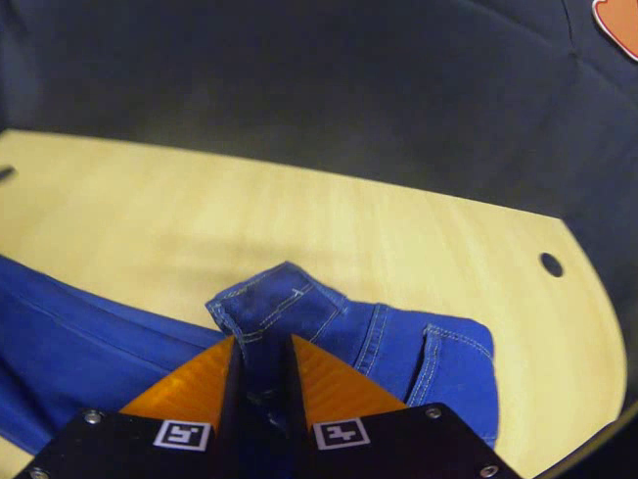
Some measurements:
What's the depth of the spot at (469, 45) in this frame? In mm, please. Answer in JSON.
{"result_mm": 265}
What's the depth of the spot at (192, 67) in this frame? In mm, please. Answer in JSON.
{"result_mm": 301}
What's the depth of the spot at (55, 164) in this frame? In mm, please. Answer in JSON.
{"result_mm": 321}
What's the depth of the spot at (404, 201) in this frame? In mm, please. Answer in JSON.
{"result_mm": 423}
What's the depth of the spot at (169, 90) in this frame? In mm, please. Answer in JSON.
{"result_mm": 327}
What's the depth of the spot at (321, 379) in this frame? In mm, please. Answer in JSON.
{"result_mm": 110}
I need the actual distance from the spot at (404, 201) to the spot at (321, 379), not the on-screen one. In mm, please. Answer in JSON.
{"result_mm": 354}
